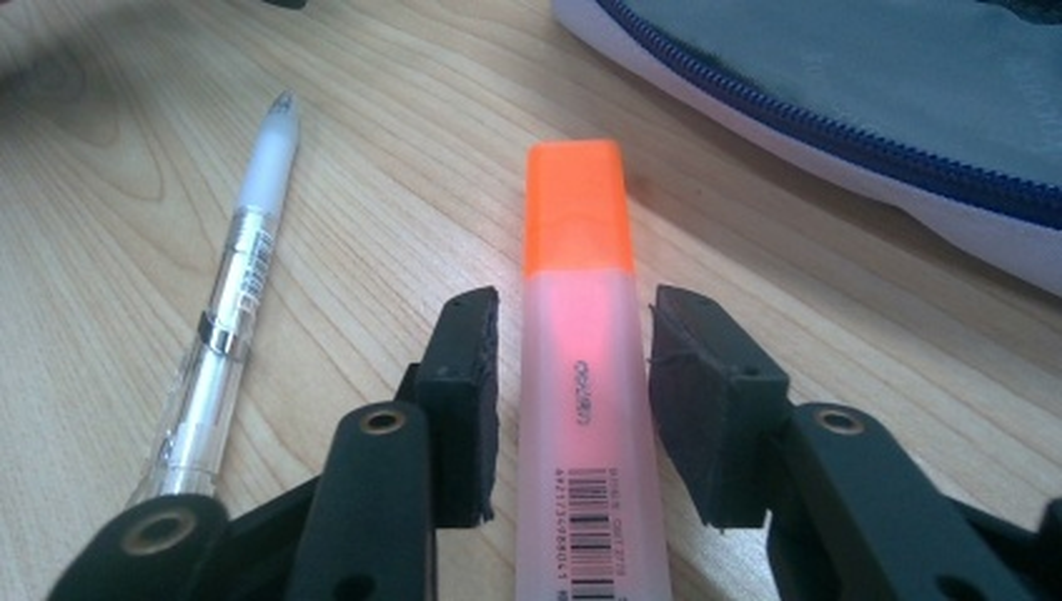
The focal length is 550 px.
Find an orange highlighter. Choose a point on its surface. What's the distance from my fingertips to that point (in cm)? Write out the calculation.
Where the fingertips would meet: pixel (573, 331), depth ≈ 11.2 cm
Orange highlighter: pixel (592, 549), depth ≈ 8.6 cm
Ahead = object depth - fingertip depth = 8.6 - 11.2 = -2.6 cm
Right of the fingertips ≈ 0.1 cm
Down from the fingertips ≈ 3.3 cm
Straight-line distance = √(ahead² + right² + down²) = √((-2.6)² + 0.1² + 3.3²) = 4.2 cm
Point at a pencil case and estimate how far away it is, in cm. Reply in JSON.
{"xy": [897, 93], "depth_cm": 14.7}
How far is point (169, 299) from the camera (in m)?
0.141
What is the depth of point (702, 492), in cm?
7.8
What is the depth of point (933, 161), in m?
0.098
